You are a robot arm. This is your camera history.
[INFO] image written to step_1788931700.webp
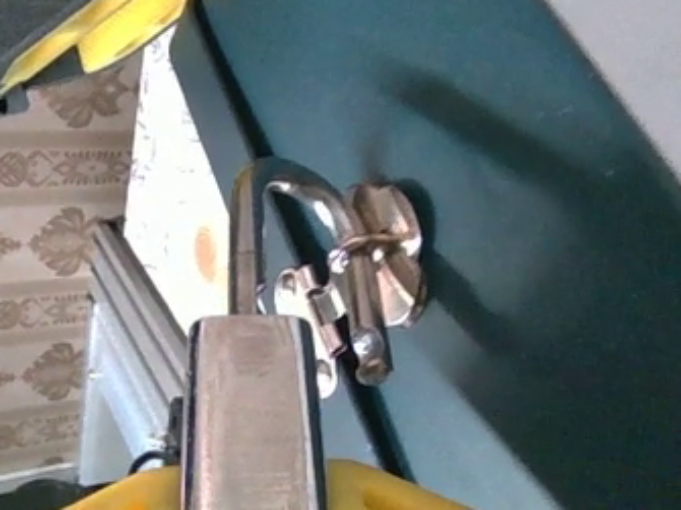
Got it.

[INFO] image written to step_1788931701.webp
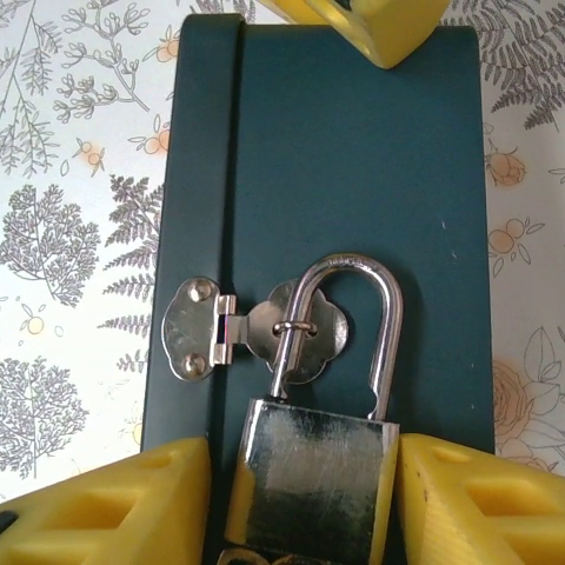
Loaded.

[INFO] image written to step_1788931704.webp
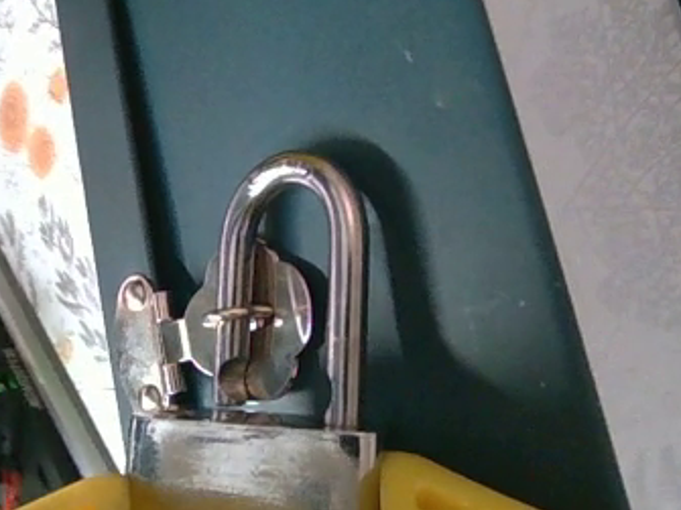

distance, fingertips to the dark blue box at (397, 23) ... 0.061 m
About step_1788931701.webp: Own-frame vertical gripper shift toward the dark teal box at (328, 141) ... Up
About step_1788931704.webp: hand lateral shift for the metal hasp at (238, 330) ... Left 0.001 m
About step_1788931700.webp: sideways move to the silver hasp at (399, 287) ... Right 0.021 m
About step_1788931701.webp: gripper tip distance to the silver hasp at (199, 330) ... 0.034 m
